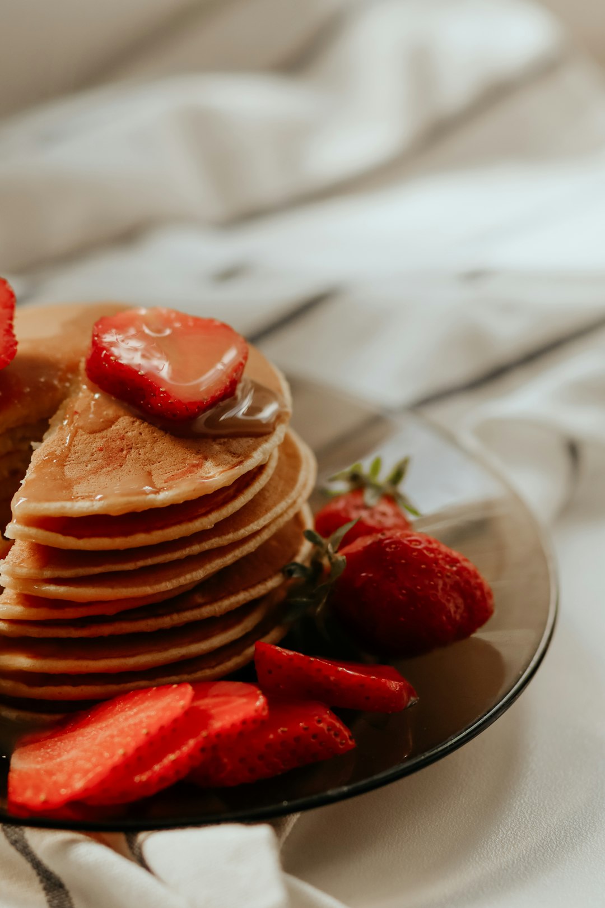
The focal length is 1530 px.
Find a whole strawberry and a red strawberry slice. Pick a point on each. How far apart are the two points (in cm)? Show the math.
Whole strawberry: at (408, 593), depth ≈ 35.8 cm
Red strawberry slice: at (93, 747), depth ≈ 31.5 cm
Offset in the image plane ≈ 7.3 cm
Depth offset = 35.8 - 31.5 = 4.3 cm
Straight-line distance = √(offset in the image plane² + depth offset²) = √(7.3² + 4.3²) = 8.5 cm
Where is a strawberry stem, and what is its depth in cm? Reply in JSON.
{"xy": [316, 577], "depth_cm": 36.3}
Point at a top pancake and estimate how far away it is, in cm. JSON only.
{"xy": [135, 458], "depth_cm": 34.3}
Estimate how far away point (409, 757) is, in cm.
32.2
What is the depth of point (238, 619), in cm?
35.6
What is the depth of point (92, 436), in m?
0.349
